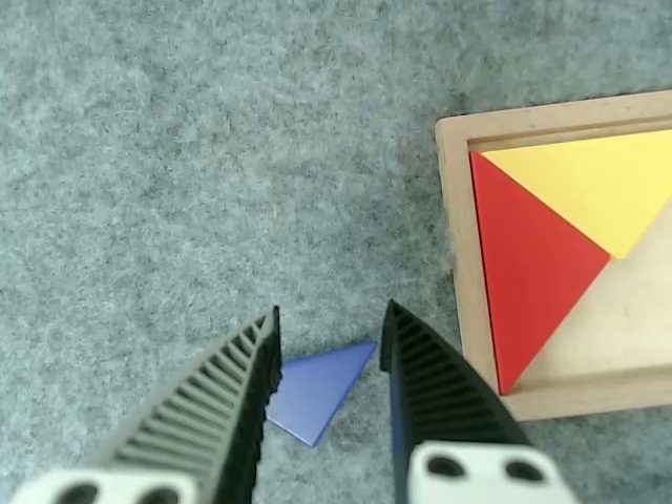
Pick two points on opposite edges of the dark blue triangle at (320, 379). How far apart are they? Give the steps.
Actual span ≈ 2.6 cm
Edge pixels: (288, 359), (346, 396)
Span in the image = √((346 - 288)² + (396 - 359)²) = 69 px
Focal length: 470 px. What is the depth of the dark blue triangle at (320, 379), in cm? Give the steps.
Distance from the camera = focal length · actual span / span in the image = 470 · 2.6 / 69 = 17.7 cm
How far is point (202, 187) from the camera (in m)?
0.188
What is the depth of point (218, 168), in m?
0.187
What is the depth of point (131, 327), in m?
0.191
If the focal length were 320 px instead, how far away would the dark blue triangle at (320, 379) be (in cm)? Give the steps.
Distance from the camera = focal length · actual span / span in the image = 320 · 2.6 / 69 = 12.1 cm
